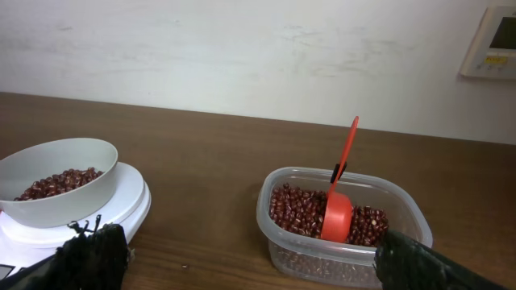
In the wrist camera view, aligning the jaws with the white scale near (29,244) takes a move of 22 centimetres to the left and 13 centimetres down.
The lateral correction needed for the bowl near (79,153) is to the left.
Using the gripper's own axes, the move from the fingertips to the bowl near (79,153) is 23 centimetres to the left, 8 centimetres down and 22 centimetres forward.
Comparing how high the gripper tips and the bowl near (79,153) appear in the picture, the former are lower.
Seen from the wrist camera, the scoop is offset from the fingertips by 9 centimetres to the right.
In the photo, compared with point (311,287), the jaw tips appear higher.
